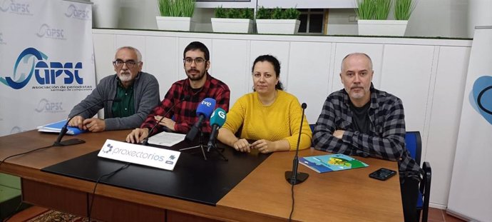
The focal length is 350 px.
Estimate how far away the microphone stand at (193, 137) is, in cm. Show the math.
Edges: (201, 118), (204, 159)
True span ~ 21.0 cm
Span in pixels = sqrt((204 - 201)**2 + (159 - 118)**2) = 41 px
Distance = focal length * true span / span in pixels = 350 * 21.0 / 41 = 179.3 cm
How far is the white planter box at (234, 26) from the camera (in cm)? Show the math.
Edges: (211, 25), (251, 26)
True span ~ 37.4 cm
Span in pixels = sqrt((251 - 211)**2 + (26 - 25)**2) = 40 px
Distance = focal length * true span / span in pixels = 350 * 37.4 / 40 = 327.2 cm
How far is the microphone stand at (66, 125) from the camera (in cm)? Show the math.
Edges: (53, 144), (120, 99)
True span ~ 43.8 cm
Span in pixels = sqrt((120 - 53)**2 + (144 - 99)**2) = 81 px
Distance = focal length * true span / span in pixels = 350 * 43.8 / 81 = 189.3 cm
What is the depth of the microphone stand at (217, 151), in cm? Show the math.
Edges: (207, 147), (228, 158)
True span ~ 11.6 cm
Span in pixels = sqrt((228 - 207)**2 + (158 - 147)**2) = 24 px
Distance = focal length * true span / span in pixels = 350 * 11.6 / 24 = 169.2 cm
